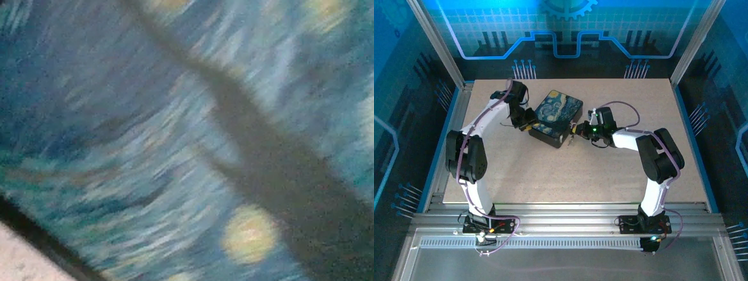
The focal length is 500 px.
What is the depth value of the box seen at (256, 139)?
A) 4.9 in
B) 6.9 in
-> A
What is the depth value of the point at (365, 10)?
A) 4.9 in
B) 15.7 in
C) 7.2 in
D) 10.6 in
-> A
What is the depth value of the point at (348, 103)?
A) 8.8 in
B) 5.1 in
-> B
